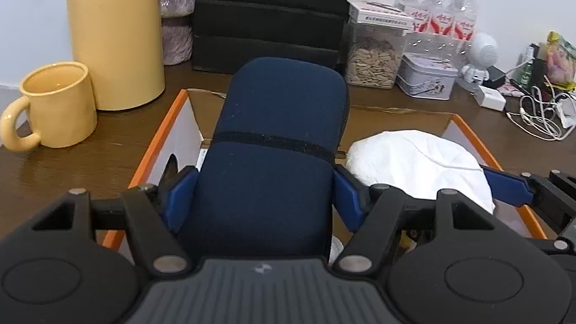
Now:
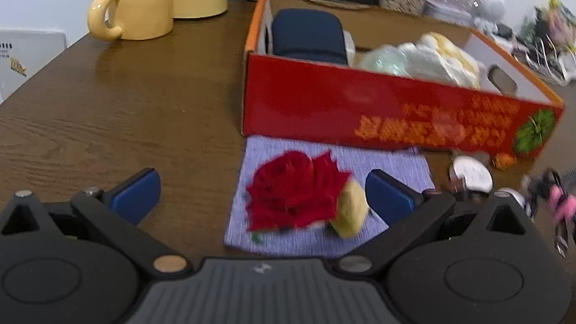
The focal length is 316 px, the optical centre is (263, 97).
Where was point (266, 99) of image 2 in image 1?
hidden
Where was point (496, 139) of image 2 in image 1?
hidden
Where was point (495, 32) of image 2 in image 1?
[486, 79]
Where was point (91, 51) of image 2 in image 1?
[12, 162]
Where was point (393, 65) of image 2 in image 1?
hidden
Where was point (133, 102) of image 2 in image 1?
hidden
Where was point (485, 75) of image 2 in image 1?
hidden
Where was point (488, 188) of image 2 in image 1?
out of view
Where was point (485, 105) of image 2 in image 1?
hidden
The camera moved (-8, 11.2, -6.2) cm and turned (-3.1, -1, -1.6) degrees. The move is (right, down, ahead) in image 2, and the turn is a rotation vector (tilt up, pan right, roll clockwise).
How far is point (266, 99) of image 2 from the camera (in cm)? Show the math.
In image 1: hidden, so can't triangulate
Depth: about 22.1 cm
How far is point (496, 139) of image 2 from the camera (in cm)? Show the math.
In image 1: hidden, so can't triangulate
Depth: about 23.0 cm
